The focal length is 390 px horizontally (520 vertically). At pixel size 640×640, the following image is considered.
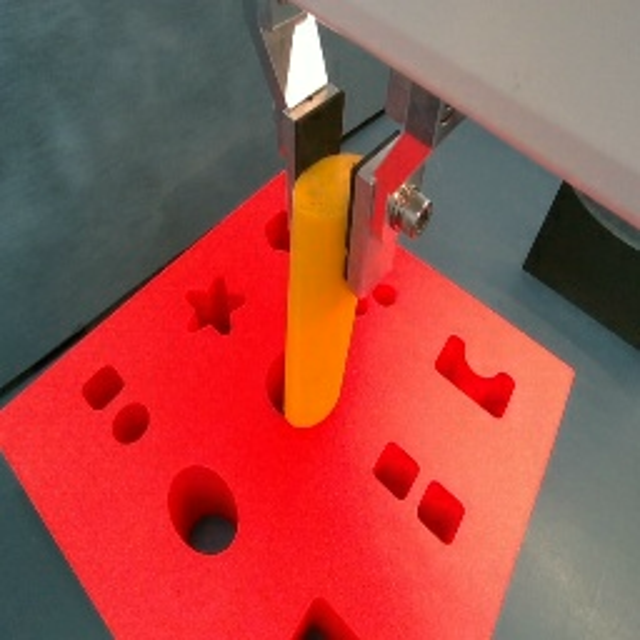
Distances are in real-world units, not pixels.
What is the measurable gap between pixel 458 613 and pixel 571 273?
250 mm

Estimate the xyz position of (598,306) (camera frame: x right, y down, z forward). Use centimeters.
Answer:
(23.3, -1.0, 31.6)

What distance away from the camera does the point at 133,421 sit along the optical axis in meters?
0.211

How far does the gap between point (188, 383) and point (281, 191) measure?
0.140 metres

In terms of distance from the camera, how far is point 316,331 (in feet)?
0.526

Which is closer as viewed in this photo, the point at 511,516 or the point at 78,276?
the point at 511,516

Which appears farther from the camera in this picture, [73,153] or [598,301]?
[598,301]

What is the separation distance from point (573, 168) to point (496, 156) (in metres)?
0.425

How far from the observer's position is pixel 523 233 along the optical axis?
1.220 feet

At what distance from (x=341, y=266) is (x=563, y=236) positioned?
260 millimetres

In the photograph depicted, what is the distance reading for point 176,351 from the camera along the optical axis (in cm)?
22.3

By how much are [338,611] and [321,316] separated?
93 millimetres

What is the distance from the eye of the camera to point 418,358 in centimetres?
22.9

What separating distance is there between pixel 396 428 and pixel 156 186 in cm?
23.8

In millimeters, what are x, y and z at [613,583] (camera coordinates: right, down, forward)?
(171, 111, 221)

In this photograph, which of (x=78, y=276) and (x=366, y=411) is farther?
(x=78, y=276)

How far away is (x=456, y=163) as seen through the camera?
42.4 centimetres

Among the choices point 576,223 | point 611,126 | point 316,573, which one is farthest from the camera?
point 576,223

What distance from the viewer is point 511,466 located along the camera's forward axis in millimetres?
198

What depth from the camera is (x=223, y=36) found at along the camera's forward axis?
0.346 metres

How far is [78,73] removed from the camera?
282mm

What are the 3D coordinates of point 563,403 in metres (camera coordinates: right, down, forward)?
(0.142, 0.034, 0.219)

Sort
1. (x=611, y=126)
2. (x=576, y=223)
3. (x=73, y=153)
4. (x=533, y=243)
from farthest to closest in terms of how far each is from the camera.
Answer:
1. (x=533, y=243)
2. (x=576, y=223)
3. (x=73, y=153)
4. (x=611, y=126)
